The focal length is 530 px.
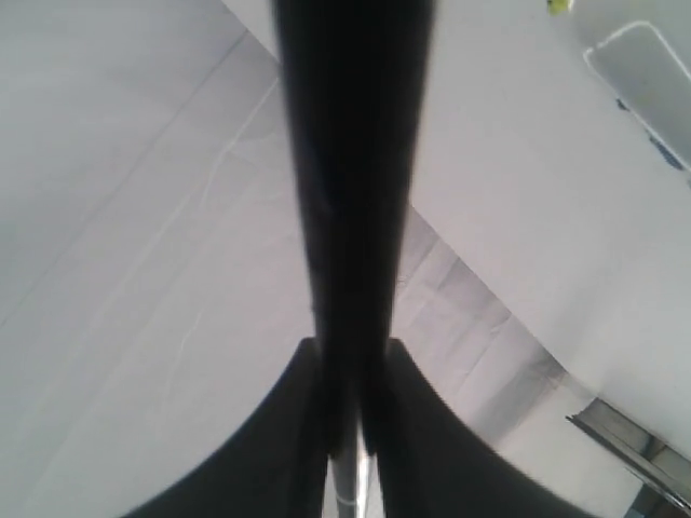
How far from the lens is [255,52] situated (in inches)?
19.29

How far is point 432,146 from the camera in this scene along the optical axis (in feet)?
1.101

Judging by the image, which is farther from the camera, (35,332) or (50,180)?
(35,332)

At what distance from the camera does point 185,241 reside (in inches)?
20.46

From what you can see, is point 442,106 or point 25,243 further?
point 25,243

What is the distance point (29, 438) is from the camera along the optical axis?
50.2 centimetres

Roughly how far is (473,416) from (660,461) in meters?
0.295

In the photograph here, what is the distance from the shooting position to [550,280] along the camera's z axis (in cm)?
42.4

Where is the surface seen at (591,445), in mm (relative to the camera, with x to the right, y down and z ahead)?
(615, 525, 1340)

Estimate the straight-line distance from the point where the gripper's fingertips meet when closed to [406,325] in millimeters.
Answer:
655

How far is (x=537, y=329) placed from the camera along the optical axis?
725 mm

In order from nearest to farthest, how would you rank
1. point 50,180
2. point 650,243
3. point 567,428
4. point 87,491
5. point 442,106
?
point 650,243
point 442,106
point 50,180
point 87,491
point 567,428

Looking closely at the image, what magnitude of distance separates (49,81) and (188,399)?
1.165 feet

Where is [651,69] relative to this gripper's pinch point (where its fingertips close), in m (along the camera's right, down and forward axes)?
(0.074, -0.073, 0.012)

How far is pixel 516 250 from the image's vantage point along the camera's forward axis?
16.44 inches

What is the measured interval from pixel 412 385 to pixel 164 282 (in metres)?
0.470

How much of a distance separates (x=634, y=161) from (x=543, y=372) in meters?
0.965

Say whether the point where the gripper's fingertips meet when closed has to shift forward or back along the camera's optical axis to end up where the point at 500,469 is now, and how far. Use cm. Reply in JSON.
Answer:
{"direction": "back", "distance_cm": 5.1}

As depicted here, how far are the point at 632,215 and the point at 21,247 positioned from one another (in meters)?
0.440

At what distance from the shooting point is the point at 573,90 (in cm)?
17.4

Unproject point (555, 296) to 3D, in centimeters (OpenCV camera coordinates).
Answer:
(18.3, 5.3, 46.3)

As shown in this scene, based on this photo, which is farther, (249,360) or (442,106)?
(249,360)

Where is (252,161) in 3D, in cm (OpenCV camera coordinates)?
(-9.2, -7.3, 52.8)

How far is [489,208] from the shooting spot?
366mm

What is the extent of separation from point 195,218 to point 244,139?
3.54 inches

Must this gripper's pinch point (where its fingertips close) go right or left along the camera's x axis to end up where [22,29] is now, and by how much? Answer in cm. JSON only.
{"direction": "left", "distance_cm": 23.3}

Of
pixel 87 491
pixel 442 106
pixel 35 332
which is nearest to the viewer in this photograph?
pixel 442 106
